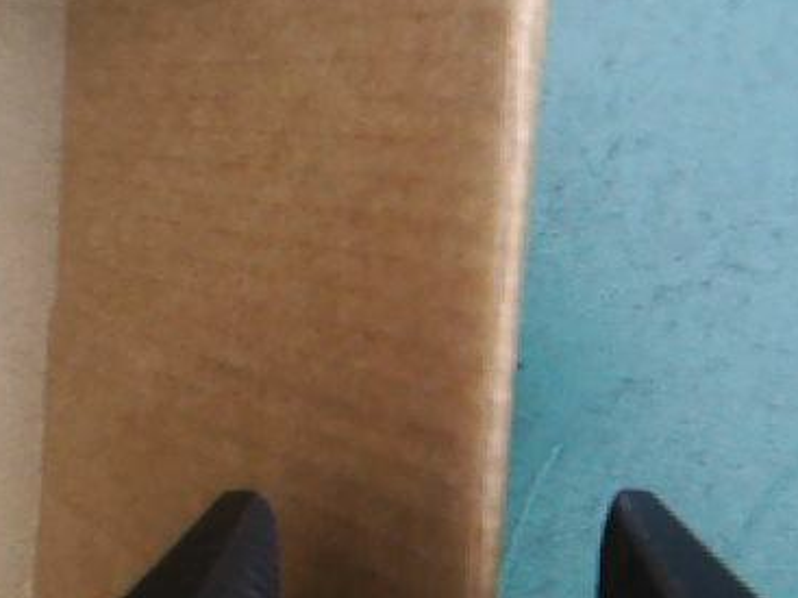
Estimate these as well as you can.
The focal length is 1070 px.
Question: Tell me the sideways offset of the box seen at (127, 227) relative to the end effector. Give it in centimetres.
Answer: 4.8 cm to the left

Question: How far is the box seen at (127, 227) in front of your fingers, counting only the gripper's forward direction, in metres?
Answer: 0.060 m

